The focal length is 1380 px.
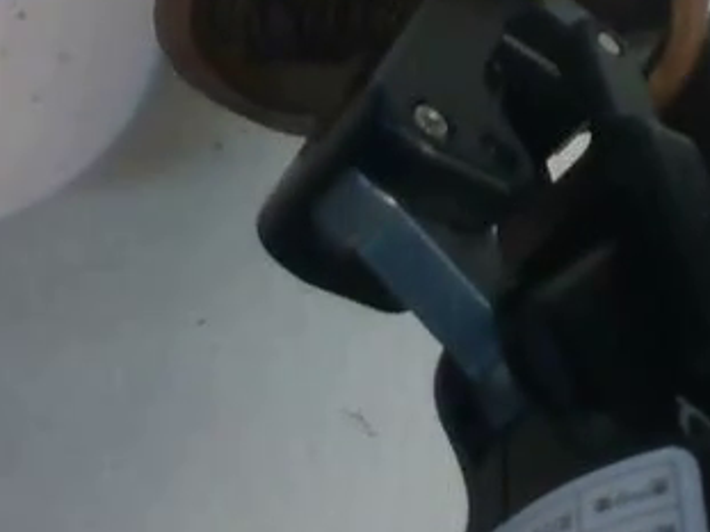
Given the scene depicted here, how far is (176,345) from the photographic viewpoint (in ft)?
1.325

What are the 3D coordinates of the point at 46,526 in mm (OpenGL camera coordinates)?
(-90, -76, -420)

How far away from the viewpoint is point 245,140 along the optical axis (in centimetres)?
38.0

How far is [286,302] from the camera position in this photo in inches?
16.02

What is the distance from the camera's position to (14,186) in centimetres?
32.6

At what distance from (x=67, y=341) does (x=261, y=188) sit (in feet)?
0.225

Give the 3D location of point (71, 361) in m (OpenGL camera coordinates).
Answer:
(-0.079, -0.027, -0.397)

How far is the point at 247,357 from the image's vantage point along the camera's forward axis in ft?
1.351

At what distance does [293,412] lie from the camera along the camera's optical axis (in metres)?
0.425

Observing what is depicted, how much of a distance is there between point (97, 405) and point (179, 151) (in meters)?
0.081

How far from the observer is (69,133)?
328 mm

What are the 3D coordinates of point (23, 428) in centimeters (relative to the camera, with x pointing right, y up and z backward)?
(-9.3, -4.6, -40.3)

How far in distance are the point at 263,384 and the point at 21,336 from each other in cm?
7.1

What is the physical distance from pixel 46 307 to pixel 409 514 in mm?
141

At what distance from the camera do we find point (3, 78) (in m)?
0.341

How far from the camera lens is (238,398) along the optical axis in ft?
1.369
